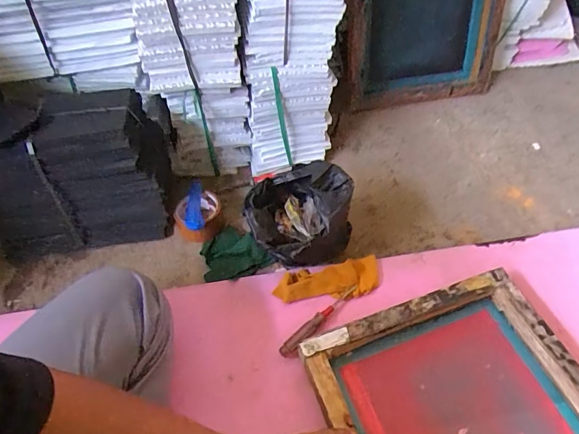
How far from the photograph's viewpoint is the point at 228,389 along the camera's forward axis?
2.059 feet

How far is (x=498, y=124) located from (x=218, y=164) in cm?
64.1

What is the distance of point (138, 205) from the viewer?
2.503 feet

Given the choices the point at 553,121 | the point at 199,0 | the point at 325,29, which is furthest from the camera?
the point at 553,121

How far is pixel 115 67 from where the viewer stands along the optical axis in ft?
2.50

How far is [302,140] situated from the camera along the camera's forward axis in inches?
34.49

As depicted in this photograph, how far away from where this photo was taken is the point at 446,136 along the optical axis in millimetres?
954

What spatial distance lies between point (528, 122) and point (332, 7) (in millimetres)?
568

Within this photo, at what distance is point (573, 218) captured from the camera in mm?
810

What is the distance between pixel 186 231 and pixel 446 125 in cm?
62.6

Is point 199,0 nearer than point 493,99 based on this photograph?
Yes

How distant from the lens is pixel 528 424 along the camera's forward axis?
0.57m

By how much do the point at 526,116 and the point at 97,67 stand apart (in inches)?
35.76

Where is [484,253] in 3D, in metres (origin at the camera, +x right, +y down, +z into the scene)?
(0.340, 0.064, 0.736)

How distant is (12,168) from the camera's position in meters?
0.68

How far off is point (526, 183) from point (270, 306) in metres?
0.58

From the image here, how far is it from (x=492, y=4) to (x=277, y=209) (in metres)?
0.67

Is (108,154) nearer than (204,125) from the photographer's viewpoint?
Yes

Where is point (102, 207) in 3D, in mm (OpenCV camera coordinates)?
(-321, -16, 747)

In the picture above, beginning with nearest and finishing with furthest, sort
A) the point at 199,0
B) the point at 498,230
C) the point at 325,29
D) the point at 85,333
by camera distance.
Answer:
the point at 85,333 < the point at 199,0 < the point at 325,29 < the point at 498,230

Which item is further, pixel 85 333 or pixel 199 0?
pixel 199 0

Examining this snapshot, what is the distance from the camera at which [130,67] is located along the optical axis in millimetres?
764

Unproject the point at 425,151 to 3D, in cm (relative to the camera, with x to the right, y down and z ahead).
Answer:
(29.6, -14.2, 92.6)
